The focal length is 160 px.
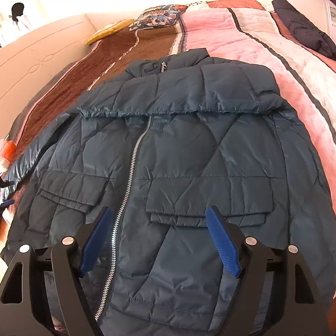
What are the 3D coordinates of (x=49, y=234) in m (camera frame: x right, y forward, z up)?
(-0.169, 0.170, -0.095)

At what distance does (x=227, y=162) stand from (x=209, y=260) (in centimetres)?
10.9

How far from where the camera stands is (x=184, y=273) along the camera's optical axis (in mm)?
128

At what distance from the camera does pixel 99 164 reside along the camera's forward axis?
221 mm

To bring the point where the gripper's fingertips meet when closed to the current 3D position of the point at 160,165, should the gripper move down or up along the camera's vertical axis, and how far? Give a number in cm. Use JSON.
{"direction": "up", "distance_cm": 4.2}

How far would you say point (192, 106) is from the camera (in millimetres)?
241

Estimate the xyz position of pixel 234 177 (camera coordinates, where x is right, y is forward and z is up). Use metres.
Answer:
(0.074, 0.168, -0.010)

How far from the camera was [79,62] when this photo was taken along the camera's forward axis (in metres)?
0.712

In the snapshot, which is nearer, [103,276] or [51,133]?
[103,276]

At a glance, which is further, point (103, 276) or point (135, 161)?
point (135, 161)

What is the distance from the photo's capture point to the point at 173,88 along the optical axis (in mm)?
271

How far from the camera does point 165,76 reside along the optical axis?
30.6 cm

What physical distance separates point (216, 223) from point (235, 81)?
0.248 m

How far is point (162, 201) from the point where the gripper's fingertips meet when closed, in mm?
47

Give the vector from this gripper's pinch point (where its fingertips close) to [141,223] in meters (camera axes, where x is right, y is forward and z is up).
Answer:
(-0.021, 0.040, -0.022)

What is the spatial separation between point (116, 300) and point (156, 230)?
95 millimetres

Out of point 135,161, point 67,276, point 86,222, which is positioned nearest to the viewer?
point 67,276

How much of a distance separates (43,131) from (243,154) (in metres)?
0.475

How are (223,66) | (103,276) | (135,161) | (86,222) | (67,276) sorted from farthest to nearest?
(223,66) → (135,161) → (86,222) → (103,276) → (67,276)

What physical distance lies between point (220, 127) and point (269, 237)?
0.508 feet

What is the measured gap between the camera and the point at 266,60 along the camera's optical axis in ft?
1.126

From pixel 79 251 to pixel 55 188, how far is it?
0.674ft

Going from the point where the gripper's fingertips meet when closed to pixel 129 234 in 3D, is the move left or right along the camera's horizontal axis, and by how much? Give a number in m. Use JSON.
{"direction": "left", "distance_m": 0.035}

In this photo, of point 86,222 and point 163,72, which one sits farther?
point 163,72

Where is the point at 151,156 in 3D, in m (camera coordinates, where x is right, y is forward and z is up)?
(-0.021, 0.210, 0.015)

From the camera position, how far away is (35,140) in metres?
0.336

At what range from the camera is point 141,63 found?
0.379 m
